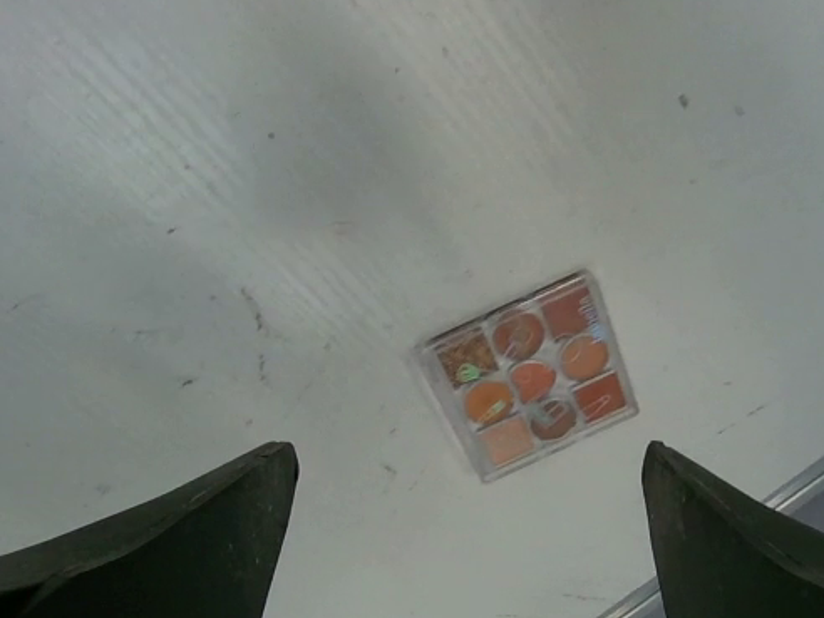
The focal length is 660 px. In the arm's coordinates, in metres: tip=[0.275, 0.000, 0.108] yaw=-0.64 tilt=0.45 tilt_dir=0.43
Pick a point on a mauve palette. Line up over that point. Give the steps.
Mauve palette: pixel (526, 377)
Where the gripper would land: (418, 306)
Gap right in the picture ≈ 0.040 m
Gap up in the picture ≈ -0.032 m
Picture right, in the arm's axes = (cos(yaw), sin(yaw)) = (cos(-0.64), sin(-0.64)) = (0.802, -0.597)
Picture up, in the arm's axes = (-sin(yaw), cos(yaw)) = (0.597, 0.802)
Move = gap right × picture right + gap up × picture up = 0.040 × (0.802, -0.597) + (-0.032) × (0.597, 0.802) = (0.013, -0.050) m
Goal = tip + move = (0.275, 0.000) + (0.013, -0.050) = (0.288, -0.050) m
Length of the move = √(0.013² + (-0.050)²) = 0.052 m
Lined up to begin with (within 0.02 m)? 0.052 ≥ 0.02, so no
